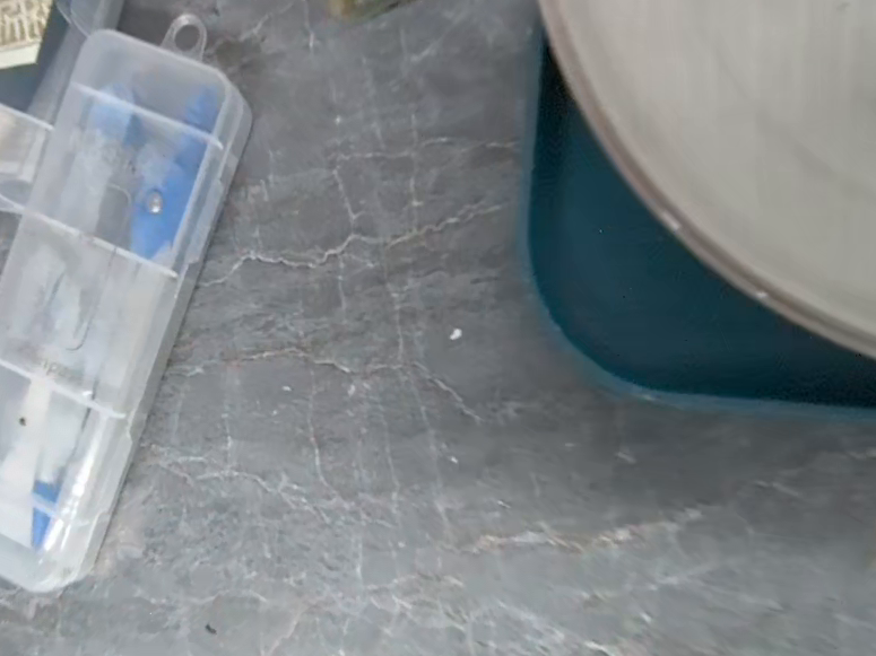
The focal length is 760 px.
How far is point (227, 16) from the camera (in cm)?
19.5
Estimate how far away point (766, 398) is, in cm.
16.4
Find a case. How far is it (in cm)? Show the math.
Pixel: (126, 186)
Opposite edges: (5, 266), (176, 327)
Apparent size = √((176 − 5)² + (327 − 266)²) = 182 px
Actual size ≈ 4.5 cm
Depth = focal length × actual size ÷ apparent size = 760 × 4.5 ÷ 182 = 18.8 cm
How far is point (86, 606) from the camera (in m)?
0.200
